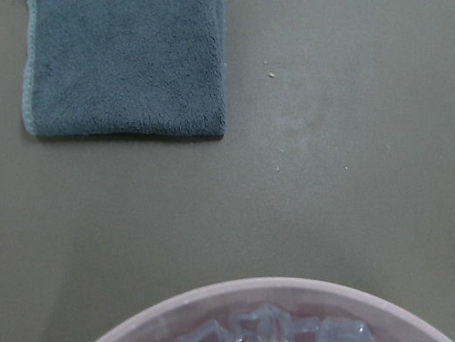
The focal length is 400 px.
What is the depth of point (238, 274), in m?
0.24
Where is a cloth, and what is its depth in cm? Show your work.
Location: (115, 65)
Opposite edges: (26, 67), (222, 67)
Size in the image = 222 - 26 = 196 px
True size ≈ 12.3 cm
Depth = focal length * true size / size in the image = 400 * 12.3 / 196 = 25.1 cm
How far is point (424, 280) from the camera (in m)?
0.25
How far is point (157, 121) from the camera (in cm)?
24.8
